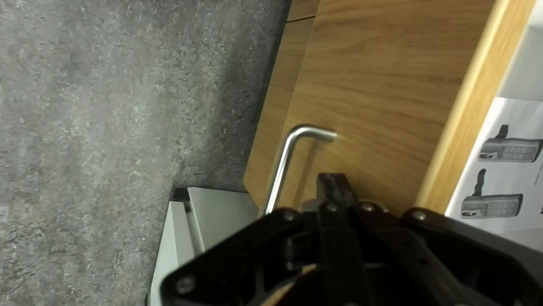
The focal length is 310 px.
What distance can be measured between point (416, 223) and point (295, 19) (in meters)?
0.808

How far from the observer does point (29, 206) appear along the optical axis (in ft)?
2.897

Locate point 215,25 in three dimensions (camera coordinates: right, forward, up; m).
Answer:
(-0.164, 0.899, 0.369)

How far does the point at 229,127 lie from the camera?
99.9 cm

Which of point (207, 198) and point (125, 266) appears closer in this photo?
point (207, 198)

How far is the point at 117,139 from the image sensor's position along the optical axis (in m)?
0.905

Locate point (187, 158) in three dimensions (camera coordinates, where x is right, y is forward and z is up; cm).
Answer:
(-26.9, 98.5, -1.5)

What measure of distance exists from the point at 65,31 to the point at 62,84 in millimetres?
134

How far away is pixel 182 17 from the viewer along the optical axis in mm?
866

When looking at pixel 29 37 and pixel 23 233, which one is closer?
pixel 29 37

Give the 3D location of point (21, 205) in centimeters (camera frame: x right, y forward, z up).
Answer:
(-70.4, 87.5, -14.4)

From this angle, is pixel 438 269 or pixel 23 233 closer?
pixel 438 269

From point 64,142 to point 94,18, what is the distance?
343 mm

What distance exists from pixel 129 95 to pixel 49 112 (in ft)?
0.668

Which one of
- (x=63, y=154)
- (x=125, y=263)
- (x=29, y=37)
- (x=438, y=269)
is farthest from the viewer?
(x=125, y=263)

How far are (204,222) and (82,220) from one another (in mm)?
432

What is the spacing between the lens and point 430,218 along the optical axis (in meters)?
0.117

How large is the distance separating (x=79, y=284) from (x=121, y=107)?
0.588 m

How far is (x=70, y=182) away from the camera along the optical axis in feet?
2.951

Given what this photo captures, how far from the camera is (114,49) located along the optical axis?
2.744 feet

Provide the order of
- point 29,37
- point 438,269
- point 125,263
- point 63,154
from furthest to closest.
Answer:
point 125,263 > point 63,154 > point 29,37 > point 438,269

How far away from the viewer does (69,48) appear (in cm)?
80.5

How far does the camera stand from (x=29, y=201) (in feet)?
2.883
